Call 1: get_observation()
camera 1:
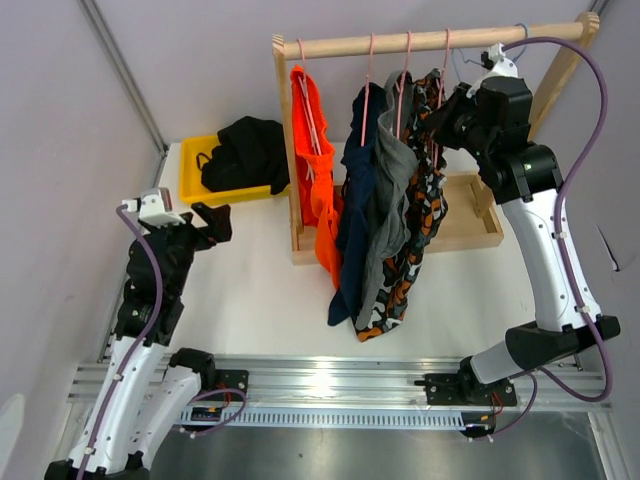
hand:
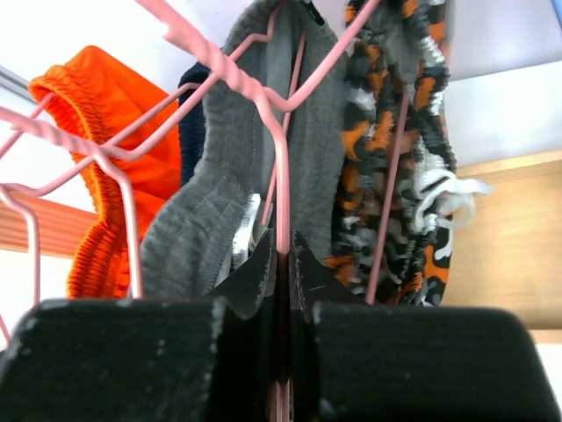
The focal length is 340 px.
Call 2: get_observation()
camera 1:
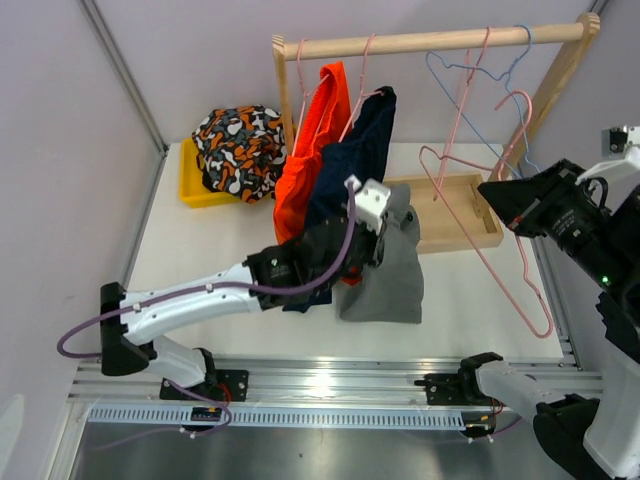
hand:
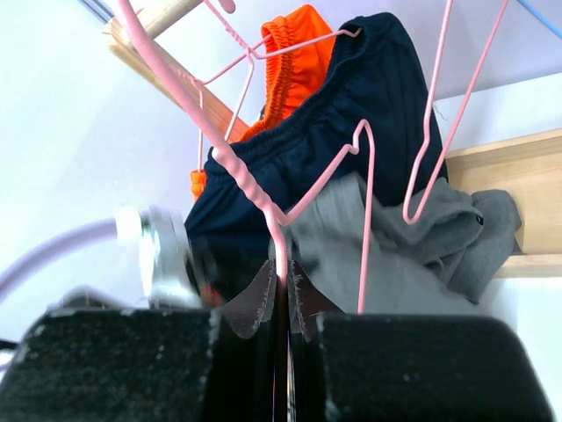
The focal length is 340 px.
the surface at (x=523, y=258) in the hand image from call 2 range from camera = 51 cm.
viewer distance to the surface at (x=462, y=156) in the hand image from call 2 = 64 cm.
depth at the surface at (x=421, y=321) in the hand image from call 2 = 4 cm.
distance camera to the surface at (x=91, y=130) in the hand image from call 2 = 83 cm.
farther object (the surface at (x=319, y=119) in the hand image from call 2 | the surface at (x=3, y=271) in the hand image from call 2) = The surface at (x=3, y=271) in the hand image from call 2.
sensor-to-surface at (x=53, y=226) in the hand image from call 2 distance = 76 cm.
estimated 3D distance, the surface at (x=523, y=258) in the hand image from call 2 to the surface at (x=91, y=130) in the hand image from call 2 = 93 cm.
